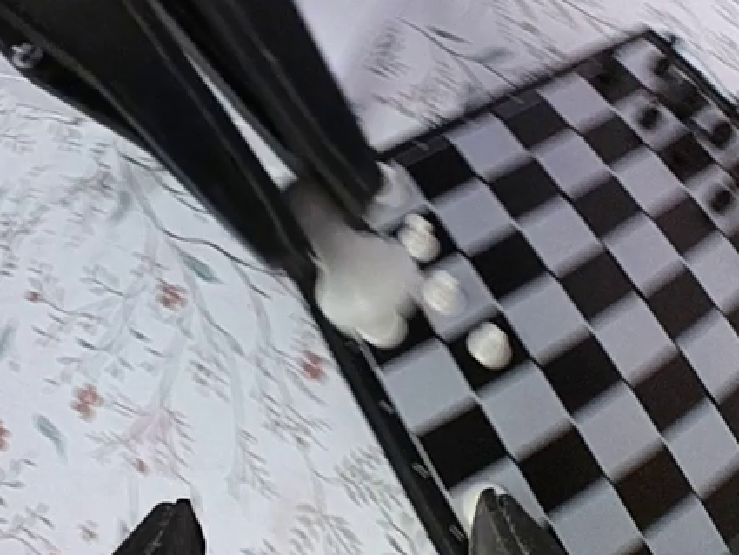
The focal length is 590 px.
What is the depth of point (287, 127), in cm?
7.4
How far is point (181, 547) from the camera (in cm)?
8.6
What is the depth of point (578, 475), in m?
0.221
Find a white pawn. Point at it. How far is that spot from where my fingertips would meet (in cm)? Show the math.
Where the fingertips would meet: at (331, 527), depth ≈ 9.3 cm
White pawn: at (489, 345), depth ≈ 25.4 cm
Forward = object depth − fingertip depth = 25.4 − 9.3 = 16.1 cm
Right of the fingertips ≈ 7.2 cm
Down from the fingertips ≈ 0.2 cm
Total distance = √(forward² + right² + down²) = √(16.1² + 7.2² + 0.2²) = 17.6 cm
